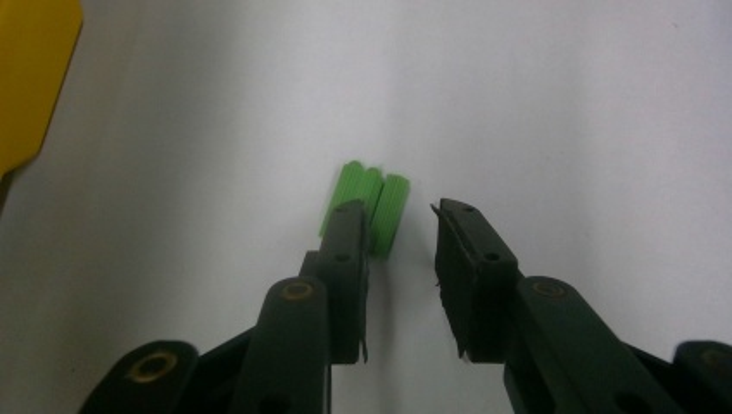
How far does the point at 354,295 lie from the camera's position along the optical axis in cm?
6.9

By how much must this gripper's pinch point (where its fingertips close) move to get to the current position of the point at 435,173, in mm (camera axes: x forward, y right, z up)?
(5, 12, 17)

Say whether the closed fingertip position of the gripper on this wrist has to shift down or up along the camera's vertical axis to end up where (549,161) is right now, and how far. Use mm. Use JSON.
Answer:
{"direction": "up", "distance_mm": 21}

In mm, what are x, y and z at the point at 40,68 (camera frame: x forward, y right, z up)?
(110, -96, 41)

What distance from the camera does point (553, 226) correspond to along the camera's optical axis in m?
0.12

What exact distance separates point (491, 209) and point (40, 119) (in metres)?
0.14

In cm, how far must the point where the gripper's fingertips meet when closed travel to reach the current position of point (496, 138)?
4.3

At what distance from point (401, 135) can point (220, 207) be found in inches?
2.40

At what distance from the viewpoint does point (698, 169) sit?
0.389ft

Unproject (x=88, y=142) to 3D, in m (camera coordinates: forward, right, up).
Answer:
(0.117, -0.087, 0.020)

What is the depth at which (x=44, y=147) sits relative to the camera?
0.12 meters

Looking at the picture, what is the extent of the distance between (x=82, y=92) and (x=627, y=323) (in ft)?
0.61

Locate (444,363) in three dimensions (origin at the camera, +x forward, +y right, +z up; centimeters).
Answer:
(10.9, 2.3, -4.6)

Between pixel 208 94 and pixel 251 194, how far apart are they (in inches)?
1.43

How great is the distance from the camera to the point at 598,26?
0.13 meters

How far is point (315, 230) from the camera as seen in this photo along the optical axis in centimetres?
11.4

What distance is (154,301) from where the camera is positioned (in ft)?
0.36

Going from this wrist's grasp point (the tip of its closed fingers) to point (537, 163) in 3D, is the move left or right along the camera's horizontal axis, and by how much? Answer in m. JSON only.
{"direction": "right", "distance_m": 0.044}

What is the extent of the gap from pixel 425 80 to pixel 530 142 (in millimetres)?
39

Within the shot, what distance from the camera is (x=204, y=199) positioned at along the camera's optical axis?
11.5 centimetres

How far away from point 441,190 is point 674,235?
7.4 cm

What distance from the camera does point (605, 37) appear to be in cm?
12.5
